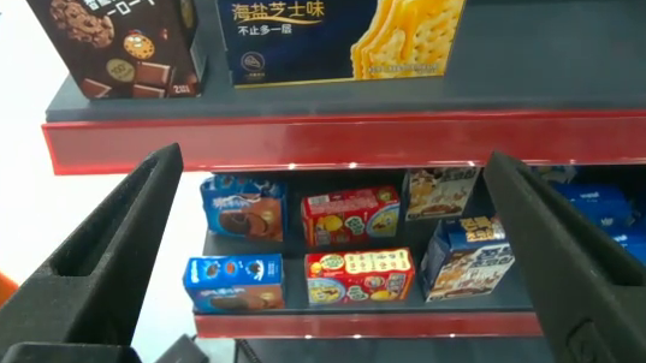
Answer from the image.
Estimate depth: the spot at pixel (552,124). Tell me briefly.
I'd say 11.0 inches.
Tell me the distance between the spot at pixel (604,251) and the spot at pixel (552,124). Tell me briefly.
Roughly 8.6 inches.
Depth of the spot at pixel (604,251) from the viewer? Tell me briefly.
3.6 inches from the camera.
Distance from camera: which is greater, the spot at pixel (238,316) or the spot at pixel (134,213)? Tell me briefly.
That's the spot at pixel (238,316).
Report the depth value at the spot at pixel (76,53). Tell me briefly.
Around 9.8 inches.
